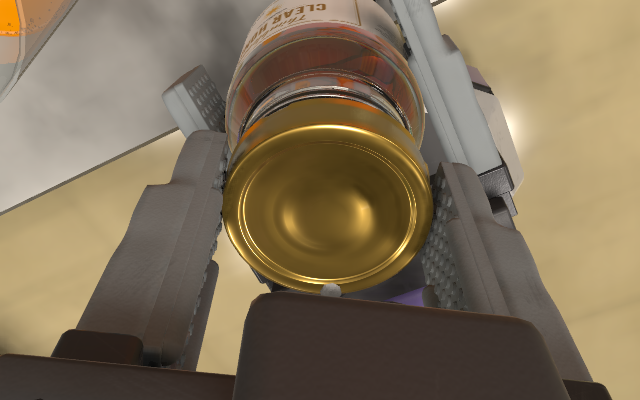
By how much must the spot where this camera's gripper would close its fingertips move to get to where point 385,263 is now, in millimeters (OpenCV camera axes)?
(17, 22, -1)

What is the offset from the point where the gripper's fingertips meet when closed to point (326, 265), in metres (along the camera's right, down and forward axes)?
(0.000, 0.023, 0.001)

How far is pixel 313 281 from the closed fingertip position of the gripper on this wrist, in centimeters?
2.8

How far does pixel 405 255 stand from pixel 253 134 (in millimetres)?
54

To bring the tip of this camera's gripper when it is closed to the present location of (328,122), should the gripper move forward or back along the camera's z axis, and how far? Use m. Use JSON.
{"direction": "back", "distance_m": 0.026}

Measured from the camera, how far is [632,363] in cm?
177.2

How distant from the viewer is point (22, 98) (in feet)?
0.934

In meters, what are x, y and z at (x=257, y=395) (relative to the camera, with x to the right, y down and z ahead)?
(-0.005, 0.016, 0.046)

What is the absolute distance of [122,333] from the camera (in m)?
0.087

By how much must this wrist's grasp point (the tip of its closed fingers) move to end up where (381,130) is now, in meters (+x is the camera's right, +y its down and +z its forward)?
(0.013, -0.014, -0.023)

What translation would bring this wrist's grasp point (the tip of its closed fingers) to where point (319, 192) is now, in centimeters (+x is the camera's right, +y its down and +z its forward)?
(-0.2, 0.1, -1.4)

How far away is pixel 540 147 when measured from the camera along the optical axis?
4.339 ft

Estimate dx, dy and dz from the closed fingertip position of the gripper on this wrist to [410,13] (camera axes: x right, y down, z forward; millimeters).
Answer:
(26, -55, 13)

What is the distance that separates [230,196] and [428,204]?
0.052 metres

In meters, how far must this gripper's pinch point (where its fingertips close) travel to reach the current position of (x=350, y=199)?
0.015

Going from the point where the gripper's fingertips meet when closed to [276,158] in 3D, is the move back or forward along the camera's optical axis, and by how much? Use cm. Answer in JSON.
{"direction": "back", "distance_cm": 1.9}

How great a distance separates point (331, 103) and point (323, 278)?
0.052 meters

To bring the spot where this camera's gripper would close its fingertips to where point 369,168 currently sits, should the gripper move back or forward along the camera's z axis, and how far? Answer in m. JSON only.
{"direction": "back", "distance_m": 0.018}

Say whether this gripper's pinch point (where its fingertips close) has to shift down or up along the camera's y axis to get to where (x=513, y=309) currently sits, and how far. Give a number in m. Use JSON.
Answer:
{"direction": "down", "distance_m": 0.025}

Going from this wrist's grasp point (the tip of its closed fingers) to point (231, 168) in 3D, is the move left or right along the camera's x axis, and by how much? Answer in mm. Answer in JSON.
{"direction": "left", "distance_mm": 25}
